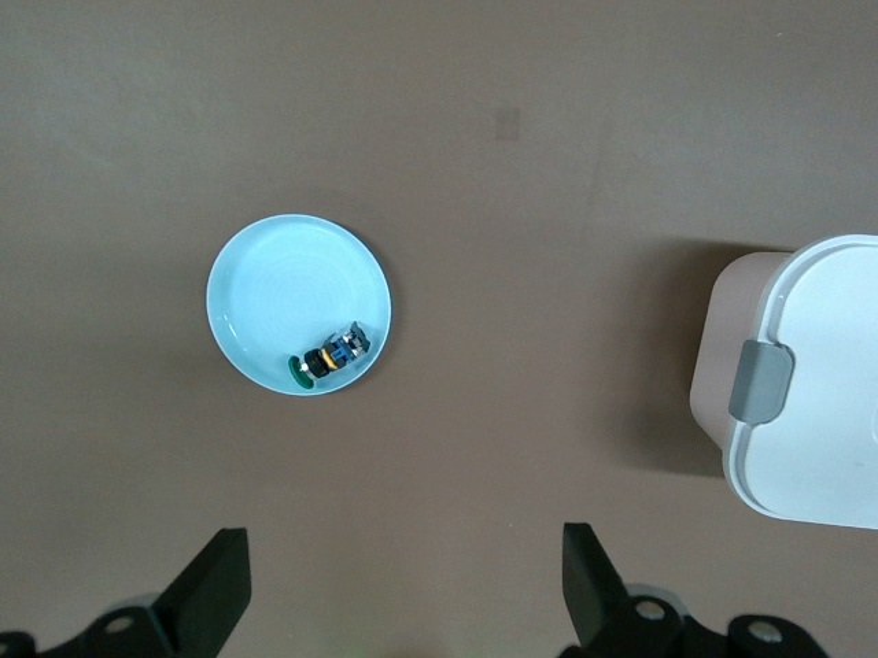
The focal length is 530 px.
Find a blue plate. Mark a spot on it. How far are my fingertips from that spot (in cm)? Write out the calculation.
Where the fingertips would meet: at (409, 535), depth ~ 16.4 cm
Blue plate: at (276, 295), depth ~ 54.3 cm
Ahead = object depth - fingertip depth = 54.3 - 16.4 = 37.9 cm
Right of the fingertips ~ -16.0 cm
Down from the fingertips ~ -10.3 cm
Distance = sqrt(ahead**2 + right**2 + down**2) = sqrt(37.9**2 + (-16.0)**2 + (-10.3)**2) = 42.4 cm
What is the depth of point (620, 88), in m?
0.497
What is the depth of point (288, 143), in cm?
50.9
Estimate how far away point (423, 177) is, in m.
0.517
